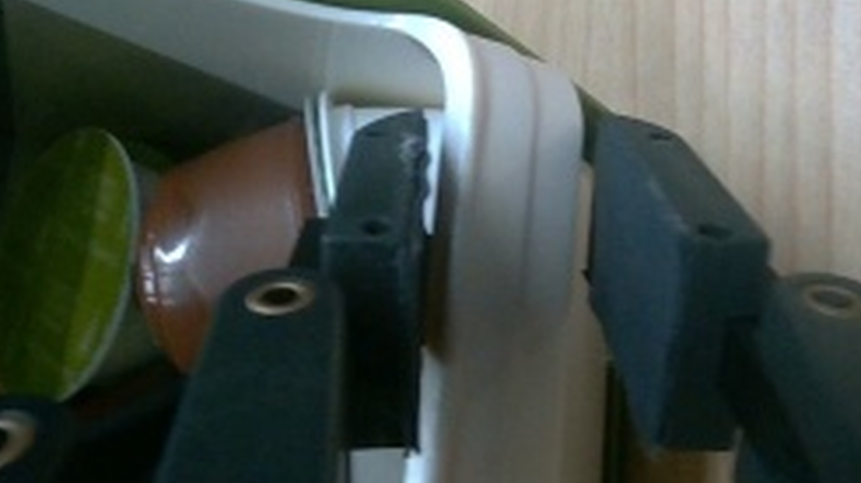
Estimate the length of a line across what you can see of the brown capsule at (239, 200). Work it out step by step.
Physical size ≈ 3.4 cm
Opposite edges: (143, 305), (303, 133)
Apparent size = sqrt((303 - 143)^2 + (305 - 133)^2) = 235 px
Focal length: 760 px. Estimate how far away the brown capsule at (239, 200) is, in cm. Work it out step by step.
Depth = focal length * physical size / apparent size = 760 * 3.4 / 235 = 11.0 cm
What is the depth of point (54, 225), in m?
0.145
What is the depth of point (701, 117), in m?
0.147
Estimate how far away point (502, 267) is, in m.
0.087
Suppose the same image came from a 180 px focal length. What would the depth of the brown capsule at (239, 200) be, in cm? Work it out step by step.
Depth = focal length * physical size / apparent size = 180 * 3.4 / 235 = 2.6 cm
